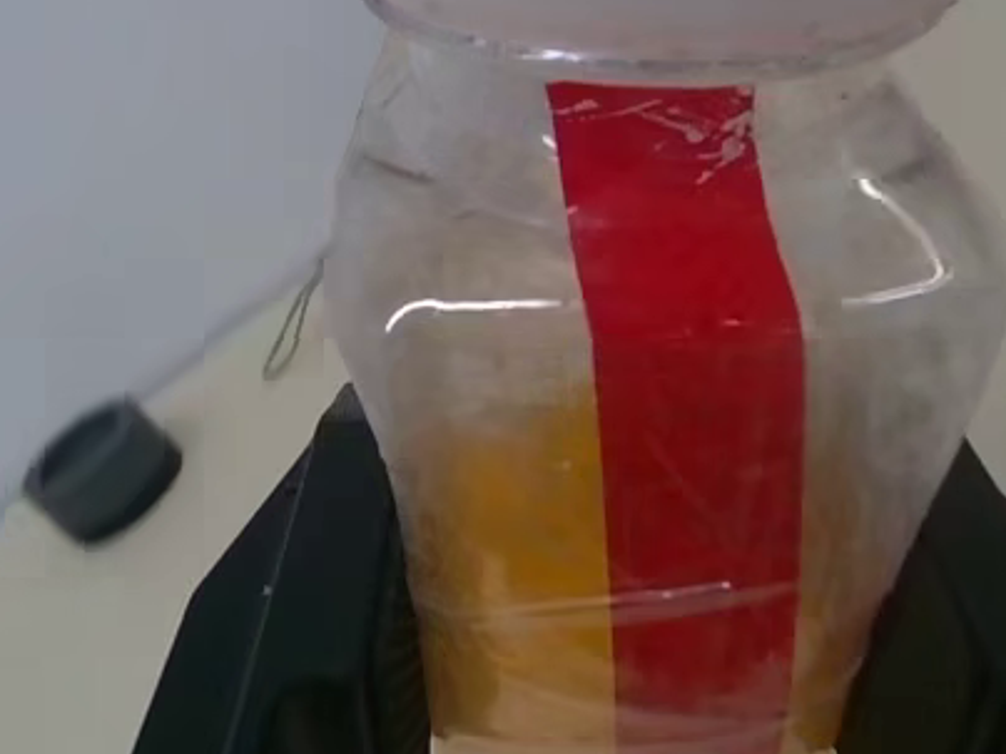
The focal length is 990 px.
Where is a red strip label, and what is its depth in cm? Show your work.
Location: (713, 690)
Opposite edges: (604, 492), (801, 476)
Apparent span = sqrt((801 - 604)^2 + (492 - 476)^2) = 198 px
Actual span: about 1.2 cm
Depth = focal length * actual span / apparent span = 990 * 1.2 / 198 = 6.0 cm
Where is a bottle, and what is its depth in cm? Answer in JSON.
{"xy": [681, 359], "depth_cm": 5.6}
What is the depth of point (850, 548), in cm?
6.3
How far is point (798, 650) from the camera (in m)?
0.065
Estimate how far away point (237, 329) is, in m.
0.578
